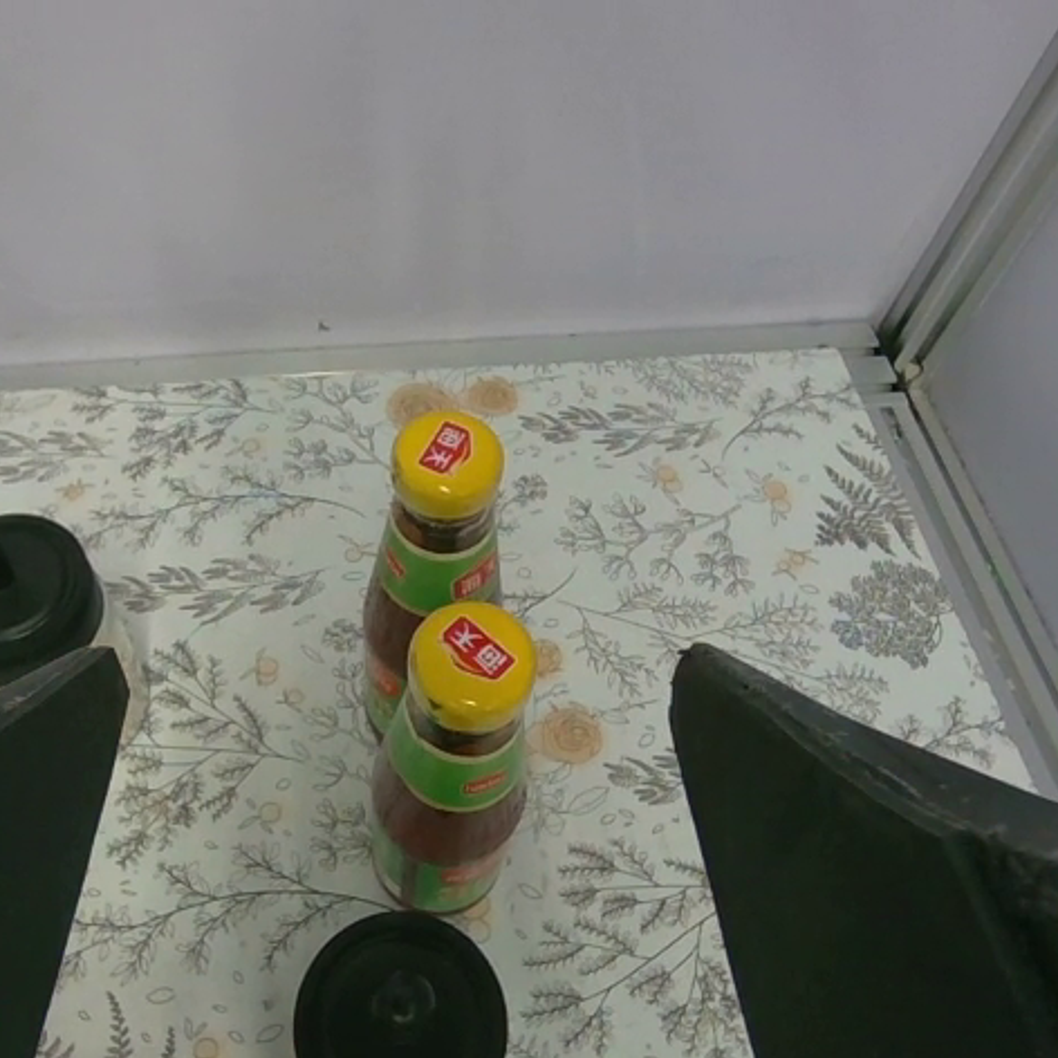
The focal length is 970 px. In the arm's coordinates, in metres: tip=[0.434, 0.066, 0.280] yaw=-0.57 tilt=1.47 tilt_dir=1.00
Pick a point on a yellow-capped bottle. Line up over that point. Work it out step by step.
Yellow-capped bottle: pixel (438, 561)
Going straight down, the gripper lands at: (390, 926)
Gap right in the image ≈ 0.015 m
Gap up in the image ≈ 0.099 m
Image right, in the arm's axes = (cos(yaw), sin(yaw)) = (cos(-0.57), sin(-0.57)) = (0.842, -0.540)
Image up, in the arm's axes = (-sin(yaw), cos(yaw)) = (0.540, 0.842)
Move = gap right * image right + gap up * image up = 0.015 * (0.842, -0.540) + 0.099 * (0.540, 0.842) = (0.066, 0.075) m
Goal = tip + move = (0.434, 0.066) + (0.066, 0.075) = (0.500, 0.141) m
Distance to move = sqrt(0.066^2 + 0.075^2) = 0.100 m
Already lined up (within 0.02 m)? 0.100 >= 0.02, so no
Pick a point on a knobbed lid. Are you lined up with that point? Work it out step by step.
Knobbed lid: pixel (397, 998)
Going straight down, the gripper lands at: (390, 926)
Gap right in the image ≈ 0.002 m
Gap up in the image ≈ -0.022 m
Image right, in the arm's axes = (cos(yaw), sin(yaw)) = (cos(-0.57), sin(-0.57)) = (0.842, -0.540)
Image up, in the arm's axes = (-sin(yaw), cos(yaw)) = (0.540, 0.842)
Move = gap right * image right + gap up * image up = 0.002 * (0.842, -0.540) + (-0.022) * (0.540, 0.842) = (-0.010, -0.020) m
Goal = tip + move = (0.434, 0.066) + (-0.010, -0.020) = (0.424, 0.046) m
Distance to move = sqrt((-0.010)^2 + (-0.020)^2) = 0.022 m
Lined up (within 0.02 m)? 0.022 >= 0.02, so no
